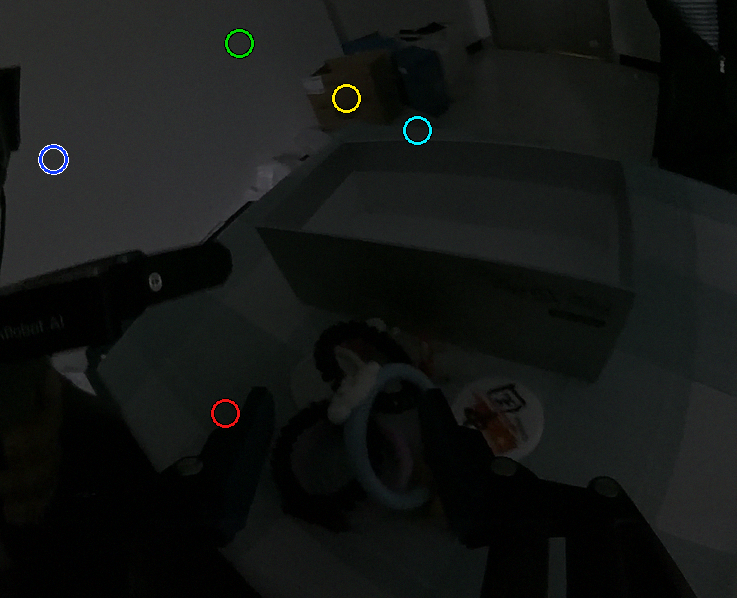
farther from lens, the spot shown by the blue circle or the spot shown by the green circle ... the spot shown by the green circle
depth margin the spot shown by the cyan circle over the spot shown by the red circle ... 166 mm
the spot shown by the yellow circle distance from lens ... 997 mm
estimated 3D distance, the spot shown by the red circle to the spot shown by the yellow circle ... 1067 mm
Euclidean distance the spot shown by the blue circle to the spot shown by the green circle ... 626 mm
